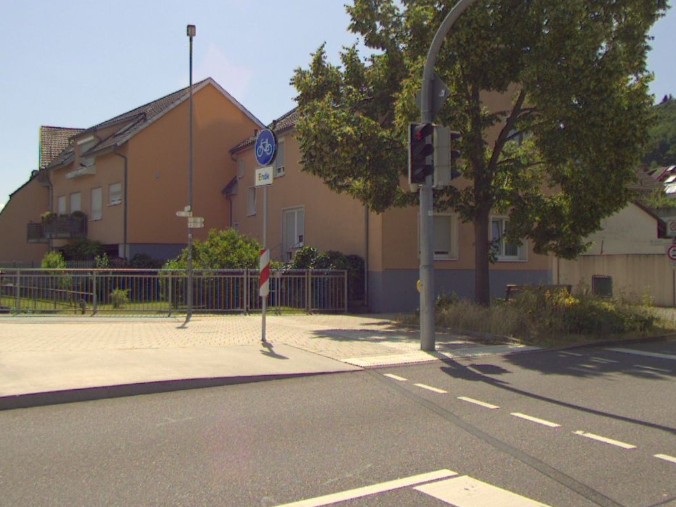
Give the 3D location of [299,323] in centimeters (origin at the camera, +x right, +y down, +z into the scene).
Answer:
(-87, 145, 1439)

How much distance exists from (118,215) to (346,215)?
13.1m

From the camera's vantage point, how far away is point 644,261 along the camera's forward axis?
96.2 feet

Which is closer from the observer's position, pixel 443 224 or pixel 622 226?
pixel 443 224

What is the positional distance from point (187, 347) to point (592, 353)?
19.5ft

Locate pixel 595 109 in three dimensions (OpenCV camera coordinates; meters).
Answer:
(4.71, -2.57, 13.04)

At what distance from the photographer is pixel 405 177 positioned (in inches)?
406

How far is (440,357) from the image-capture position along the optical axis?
30.9 feet

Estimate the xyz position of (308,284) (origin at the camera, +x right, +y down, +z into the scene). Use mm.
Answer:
(-1021, 1001, 21697)

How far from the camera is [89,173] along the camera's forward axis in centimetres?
3287

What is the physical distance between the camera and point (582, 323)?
13473 mm

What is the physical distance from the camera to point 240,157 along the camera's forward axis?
31.0 meters

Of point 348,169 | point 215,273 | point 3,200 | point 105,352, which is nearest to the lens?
point 105,352

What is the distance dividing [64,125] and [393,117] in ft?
112

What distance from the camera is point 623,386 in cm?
807

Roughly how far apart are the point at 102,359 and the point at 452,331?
690 cm

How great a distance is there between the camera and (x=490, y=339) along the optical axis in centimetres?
1138

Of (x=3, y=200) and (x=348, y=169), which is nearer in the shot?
(x=348, y=169)

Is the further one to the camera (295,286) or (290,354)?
(295,286)

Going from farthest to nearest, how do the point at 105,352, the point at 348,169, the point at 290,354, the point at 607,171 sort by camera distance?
the point at 348,169 > the point at 607,171 > the point at 290,354 > the point at 105,352

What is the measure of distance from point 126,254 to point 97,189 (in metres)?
4.53

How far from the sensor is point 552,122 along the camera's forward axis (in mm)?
15357

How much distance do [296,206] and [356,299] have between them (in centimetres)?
592
